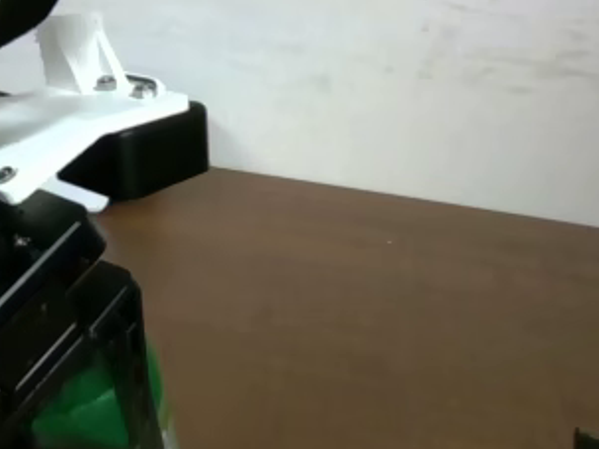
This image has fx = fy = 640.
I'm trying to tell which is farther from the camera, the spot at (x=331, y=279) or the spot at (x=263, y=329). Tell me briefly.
Looks like the spot at (x=331, y=279).
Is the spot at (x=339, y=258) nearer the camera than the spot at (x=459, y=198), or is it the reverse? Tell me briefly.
Closer: the spot at (x=339, y=258)
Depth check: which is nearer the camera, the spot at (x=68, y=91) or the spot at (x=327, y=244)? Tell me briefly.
Closer: the spot at (x=68, y=91)
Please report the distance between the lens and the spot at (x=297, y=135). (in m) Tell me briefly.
Looks like 0.629 meters.
